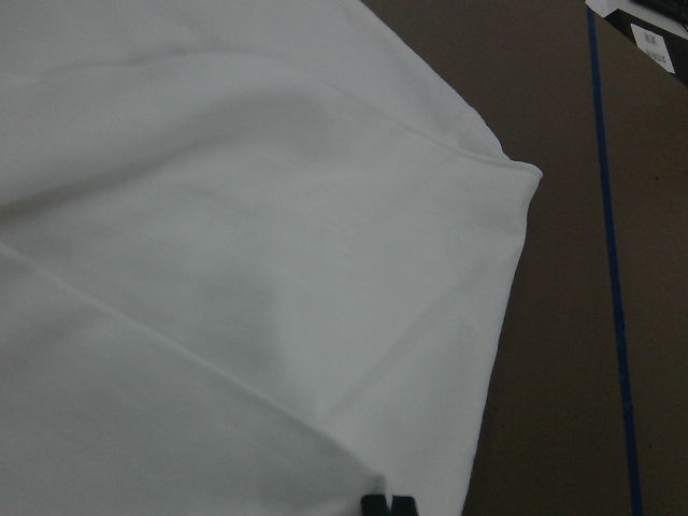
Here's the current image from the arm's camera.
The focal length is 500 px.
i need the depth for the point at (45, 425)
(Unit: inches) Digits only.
5.5
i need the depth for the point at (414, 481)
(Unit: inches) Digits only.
7.3
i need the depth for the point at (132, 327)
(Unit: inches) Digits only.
6.2
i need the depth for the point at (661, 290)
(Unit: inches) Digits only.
14.1
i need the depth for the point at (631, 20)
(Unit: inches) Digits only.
21.7
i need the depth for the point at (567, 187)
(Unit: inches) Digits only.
12.7
